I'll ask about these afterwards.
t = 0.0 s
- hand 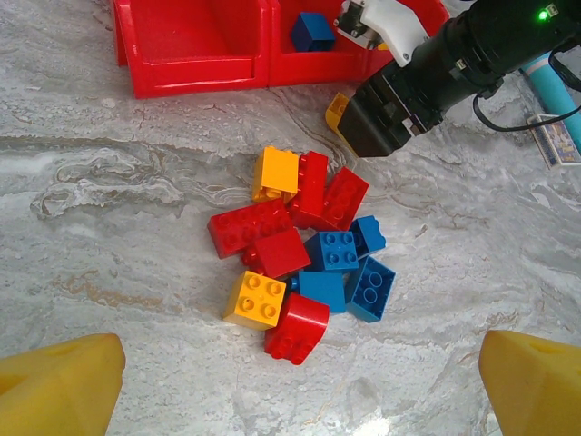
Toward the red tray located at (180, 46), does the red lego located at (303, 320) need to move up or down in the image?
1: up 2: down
1: up
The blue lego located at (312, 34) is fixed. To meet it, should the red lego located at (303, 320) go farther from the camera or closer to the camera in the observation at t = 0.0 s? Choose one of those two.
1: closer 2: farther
2: farther
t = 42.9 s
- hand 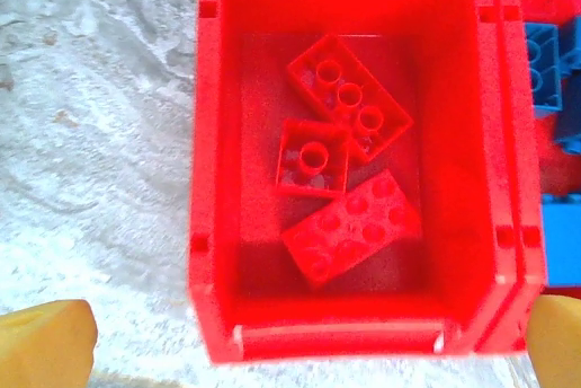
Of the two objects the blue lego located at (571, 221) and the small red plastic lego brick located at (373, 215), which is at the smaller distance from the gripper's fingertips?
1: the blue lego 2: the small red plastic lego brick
2: the small red plastic lego brick
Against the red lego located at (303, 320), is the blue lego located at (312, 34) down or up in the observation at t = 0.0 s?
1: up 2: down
1: up
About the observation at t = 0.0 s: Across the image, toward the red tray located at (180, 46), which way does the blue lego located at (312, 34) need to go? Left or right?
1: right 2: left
2: left
